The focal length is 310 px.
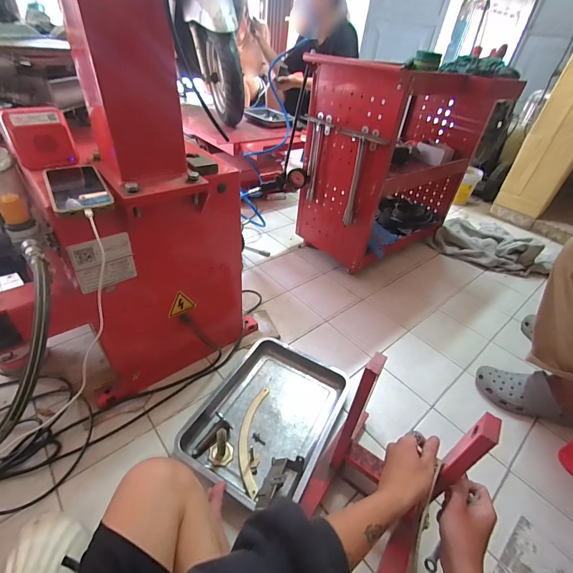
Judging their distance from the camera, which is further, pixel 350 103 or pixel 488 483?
pixel 350 103

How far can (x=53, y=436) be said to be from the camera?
68.8 cm

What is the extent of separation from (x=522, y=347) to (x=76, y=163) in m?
1.281

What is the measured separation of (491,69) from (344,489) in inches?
50.84

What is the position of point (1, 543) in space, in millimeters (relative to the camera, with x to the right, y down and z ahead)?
(-498, 449, 547)

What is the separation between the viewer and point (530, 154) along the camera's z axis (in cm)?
150.4

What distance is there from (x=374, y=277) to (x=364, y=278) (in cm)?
4.6

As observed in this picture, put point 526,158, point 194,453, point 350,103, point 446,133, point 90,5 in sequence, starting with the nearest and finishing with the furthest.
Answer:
point 90,5, point 194,453, point 350,103, point 446,133, point 526,158

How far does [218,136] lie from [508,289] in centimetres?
144.6

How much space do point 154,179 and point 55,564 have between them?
0.634m

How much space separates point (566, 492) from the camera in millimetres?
699

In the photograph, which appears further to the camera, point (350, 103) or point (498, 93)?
point (498, 93)

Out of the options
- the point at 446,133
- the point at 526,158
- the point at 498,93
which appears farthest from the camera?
the point at 526,158

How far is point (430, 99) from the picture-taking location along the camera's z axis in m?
1.287

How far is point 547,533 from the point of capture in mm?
632

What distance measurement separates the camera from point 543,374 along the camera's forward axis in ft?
2.698

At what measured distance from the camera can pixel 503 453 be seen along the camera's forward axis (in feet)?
2.526

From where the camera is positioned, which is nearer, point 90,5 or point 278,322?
point 90,5

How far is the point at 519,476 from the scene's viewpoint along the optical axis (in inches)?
28.49

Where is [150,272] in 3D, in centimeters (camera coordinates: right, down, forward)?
(-32.0, -3.2, 73.7)

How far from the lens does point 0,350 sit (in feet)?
1.836

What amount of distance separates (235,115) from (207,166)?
1.129 meters

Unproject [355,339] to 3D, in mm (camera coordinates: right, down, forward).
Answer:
(221, 170, 1005)
